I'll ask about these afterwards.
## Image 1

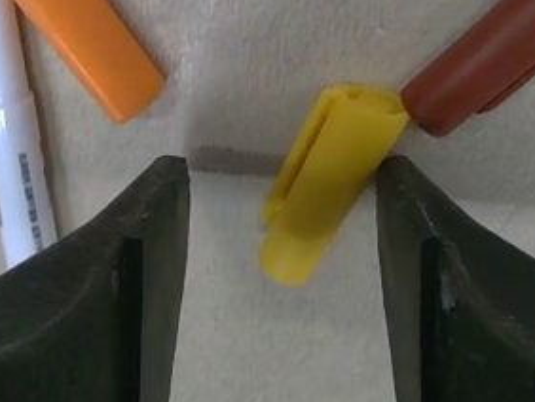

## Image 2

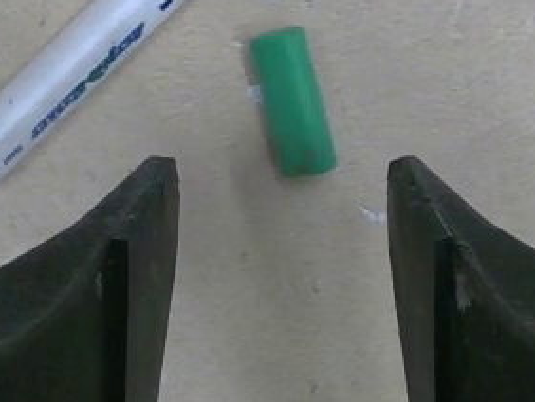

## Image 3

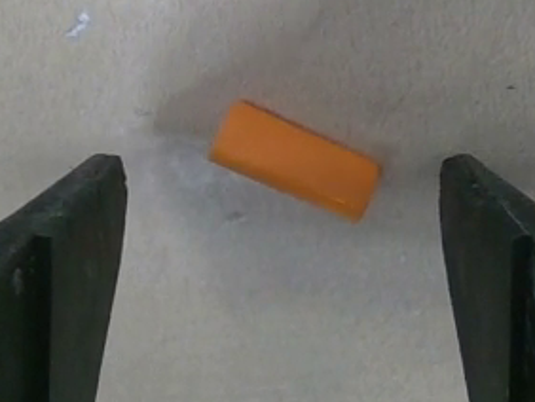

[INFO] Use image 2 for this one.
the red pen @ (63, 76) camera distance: 16.3 centimetres
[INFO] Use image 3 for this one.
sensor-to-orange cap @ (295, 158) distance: 15.2 centimetres
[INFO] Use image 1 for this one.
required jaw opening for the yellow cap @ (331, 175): 1.5 centimetres
